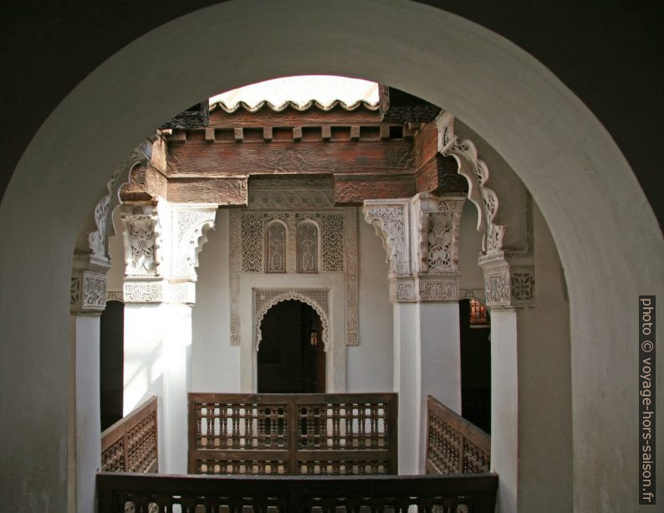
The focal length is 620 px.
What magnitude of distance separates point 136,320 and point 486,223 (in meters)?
3.55

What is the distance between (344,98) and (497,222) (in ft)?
8.80

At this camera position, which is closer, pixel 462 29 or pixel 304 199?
pixel 462 29

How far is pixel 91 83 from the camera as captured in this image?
1.55 metres

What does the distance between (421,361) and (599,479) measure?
12.0 feet

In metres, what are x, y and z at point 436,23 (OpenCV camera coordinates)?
(0.28, -0.62, 1.66)

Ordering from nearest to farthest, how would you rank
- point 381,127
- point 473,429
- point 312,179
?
1. point 473,429
2. point 381,127
3. point 312,179

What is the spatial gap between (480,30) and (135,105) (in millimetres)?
1055

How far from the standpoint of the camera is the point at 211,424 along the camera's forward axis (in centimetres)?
589

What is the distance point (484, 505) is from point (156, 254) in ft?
11.8

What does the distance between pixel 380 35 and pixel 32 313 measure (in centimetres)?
130

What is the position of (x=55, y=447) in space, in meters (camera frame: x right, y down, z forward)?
(-0.83, 0.58, 1.87)

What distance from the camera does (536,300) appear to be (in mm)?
2975

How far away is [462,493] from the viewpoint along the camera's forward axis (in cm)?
315

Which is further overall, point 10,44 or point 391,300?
point 391,300

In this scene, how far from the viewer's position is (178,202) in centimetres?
567

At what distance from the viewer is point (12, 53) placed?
4.91ft

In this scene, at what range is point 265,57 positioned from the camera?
2076 mm

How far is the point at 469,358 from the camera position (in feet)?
38.0

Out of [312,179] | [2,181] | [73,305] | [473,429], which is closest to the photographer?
[2,181]

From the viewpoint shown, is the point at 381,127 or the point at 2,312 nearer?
the point at 2,312

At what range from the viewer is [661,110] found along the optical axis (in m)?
1.49

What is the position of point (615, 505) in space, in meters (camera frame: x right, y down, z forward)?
(0.80, 0.70, 1.75)
